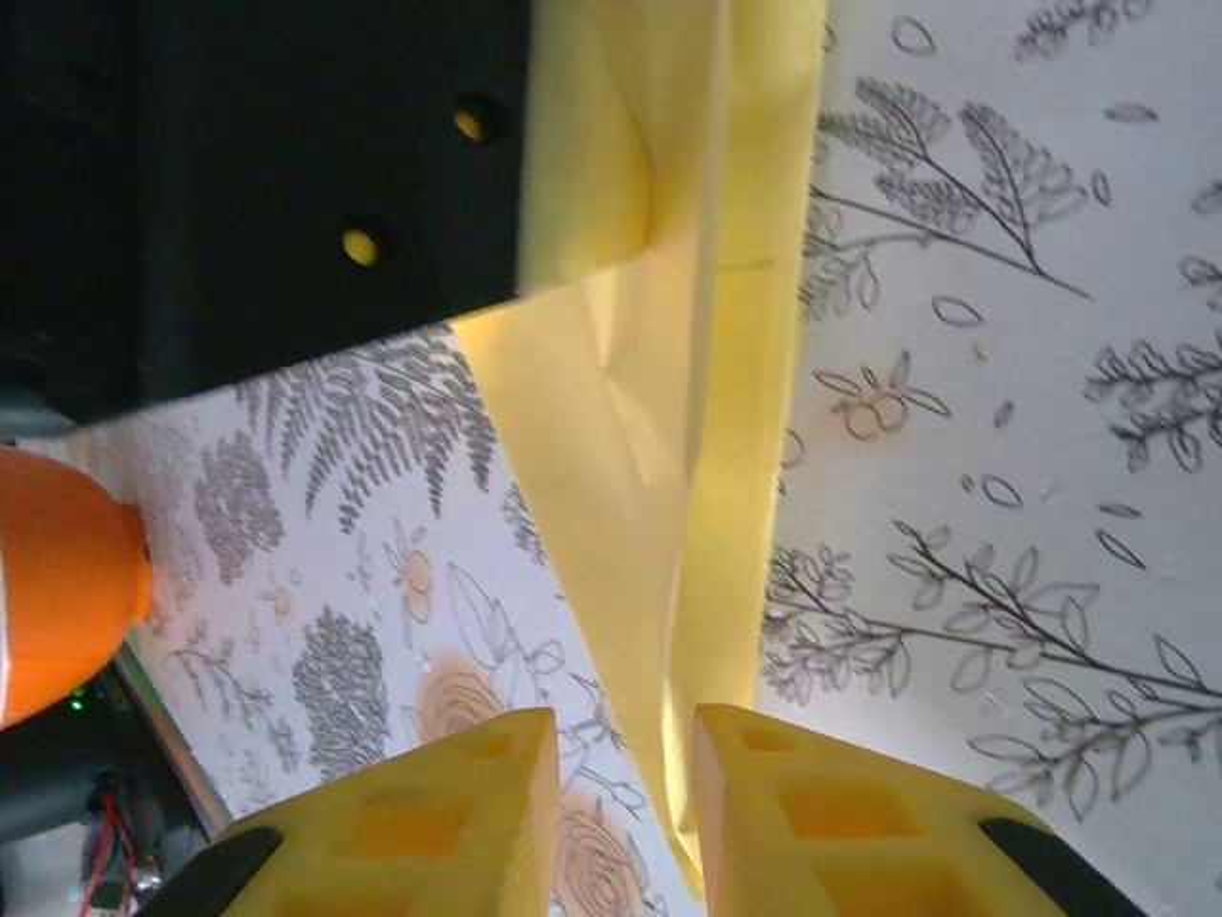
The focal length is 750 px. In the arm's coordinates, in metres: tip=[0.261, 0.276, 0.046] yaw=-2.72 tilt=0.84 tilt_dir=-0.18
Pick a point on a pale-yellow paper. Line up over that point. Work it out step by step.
Pale-yellow paper: pixel (634, 381)
Where the gripper would land: (766, 680)
Gap right in the picture ≈ -0.020 m
Gap up in the picture ≈ 0.048 m
Picture right, in the arm's axes = (cos(yaw), sin(yaw)) = (cos(-2.72), sin(-2.72)) = (-0.912, -0.409)
Picture up, in the arm's axes = (-sin(yaw), cos(yaw)) = (0.409, -0.912)
Move = gap right * picture right + gap up * picture up = -0.020 * (-0.912, -0.409) + 0.048 * (0.409, -0.912) = (0.038, -0.036) m
New position = tip + move = (0.261, 0.276) + (0.038, -0.036) = (0.299, 0.240) m
Distance to move = sqrt(0.038^2 + (-0.036)^2) = 0.052 m
Lined up already (within 0.02 m)? 0.052 >= 0.02, so no
